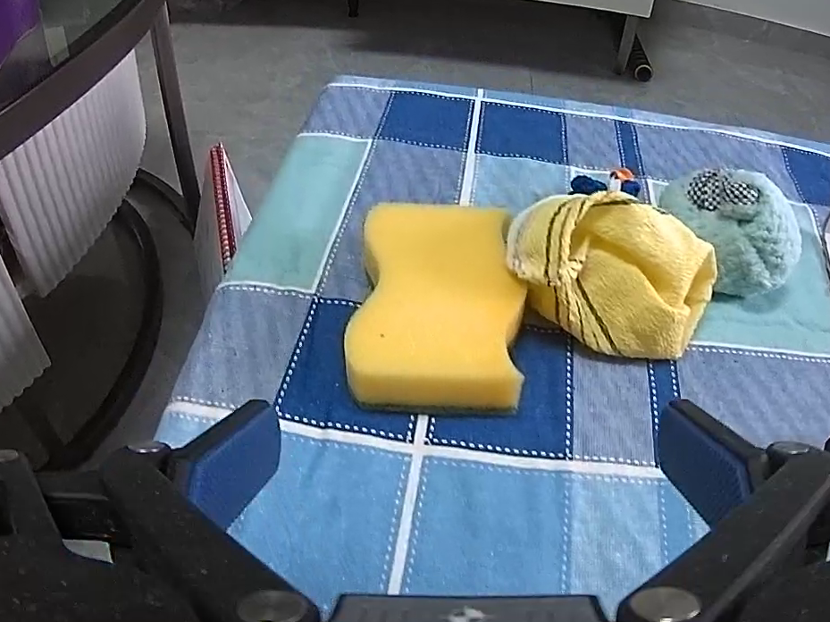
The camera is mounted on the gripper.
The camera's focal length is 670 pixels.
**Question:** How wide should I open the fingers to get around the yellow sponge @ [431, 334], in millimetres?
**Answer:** Approx. 64 millimetres

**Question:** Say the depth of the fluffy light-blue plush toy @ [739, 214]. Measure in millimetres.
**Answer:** Approx. 298 millimetres

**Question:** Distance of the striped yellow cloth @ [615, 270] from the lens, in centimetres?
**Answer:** Approx. 27.5 centimetres

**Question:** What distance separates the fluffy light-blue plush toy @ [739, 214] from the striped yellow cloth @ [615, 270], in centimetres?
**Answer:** Approx. 7.5 centimetres

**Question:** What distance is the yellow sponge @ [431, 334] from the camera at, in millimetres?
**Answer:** Approx. 254 millimetres

